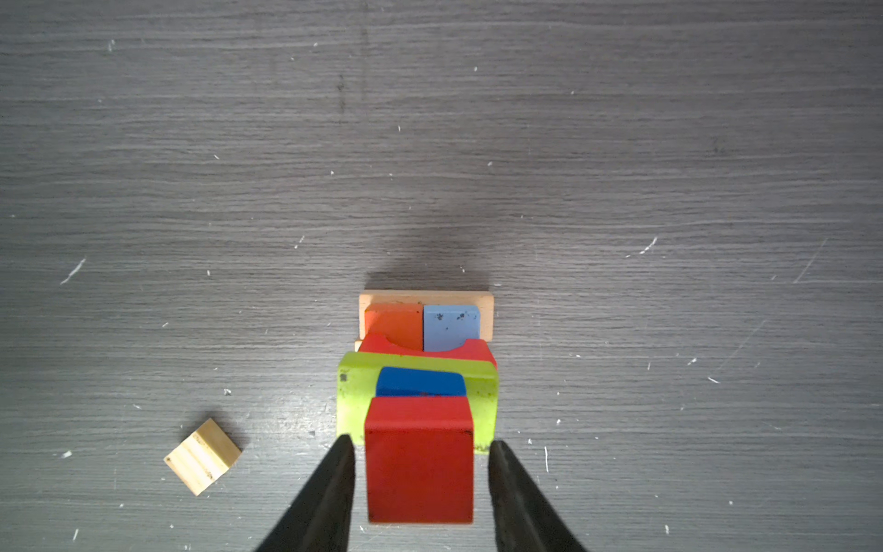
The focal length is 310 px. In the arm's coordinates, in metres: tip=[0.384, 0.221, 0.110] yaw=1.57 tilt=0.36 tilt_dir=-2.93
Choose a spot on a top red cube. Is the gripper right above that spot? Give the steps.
Top red cube: at (420, 459)
Spot straight below the gripper: (422, 453)
Gap right in the image ~ 0.000 m
Gap up in the image ~ 0.005 m
Image right, in the arm's axes = (cos(yaw), sin(yaw)) = (cos(1.57), sin(1.57)) = (0.001, 1.000)
Image up, in the arm's axes = (-sin(yaw), cos(yaw)) = (-1.000, 0.001)
Move = gap right * image right + gap up * image up = 0.000 * (0.001, 1.000) + 0.005 * (-1.000, 0.001) = (-0.005, 0.000) m
Goal = tip + move = (0.384, 0.221) + (-0.005, 0.000) = (0.379, 0.221) m
Distance to move = sqrt((-0.005)**2 + 0.000**2) = 0.005 m
Lined up (within 0.02 m)? 0.005 < 0.02, so yes
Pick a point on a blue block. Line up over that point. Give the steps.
Blue block: at (420, 382)
Spot straight below the gripper: (422, 453)
Gap right in the image ~ -0.002 m
Gap up in the image ~ 0.013 m
Image right, in the arm's axes = (cos(yaw), sin(yaw)) = (cos(1.57), sin(1.57)) = (0.001, 1.000)
Image up, in the arm's axes = (-sin(yaw), cos(yaw)) = (-1.000, 0.001)
Move = gap right * image right + gap up * image up = -0.002 * (0.001, 1.000) + 0.013 * (-1.000, 0.001) = (-0.013, -0.002) m
Goal = tip + move = (0.384, 0.221) + (-0.013, -0.002) = (0.371, 0.219) m
Distance to move = sqrt((-0.013)**2 + (-0.002)**2) = 0.013 m
Already lined up (within 0.02 m)? 0.013 < 0.02, so yes
